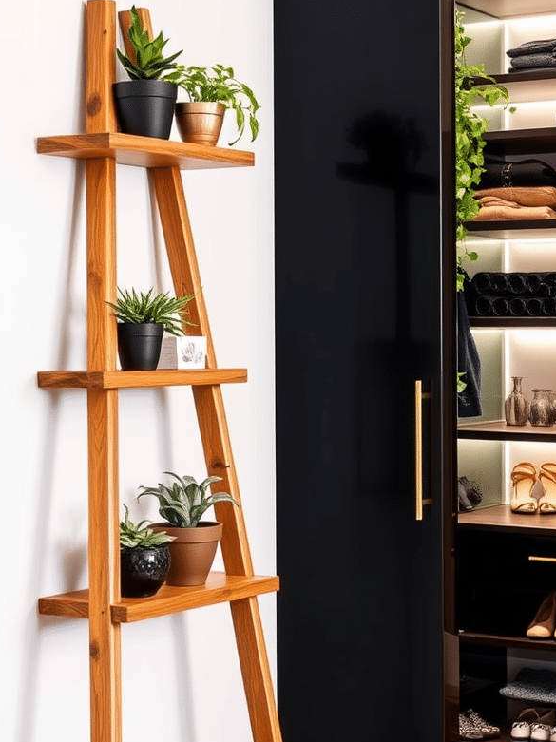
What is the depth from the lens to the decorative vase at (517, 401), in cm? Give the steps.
Edge pixels: (516, 376), (516, 425)
True size across the view ≈ 17.1 cm
Size in the image = 425 - 376 = 49 px
Focal length ≈ 1380 px
Depth = focal length * true size / size in the image = 1380 * 17.1 / 49 = 481.6 cm
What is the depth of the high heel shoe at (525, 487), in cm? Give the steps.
Edge pixels: (523, 461), (523, 513)
True size across the view ≈ 18.4 cm
Size in the image = 513 - 461 = 52 px
Depth = focal length * true size / size in the image = 1380 * 18.4 / 52 = 488.3 cm
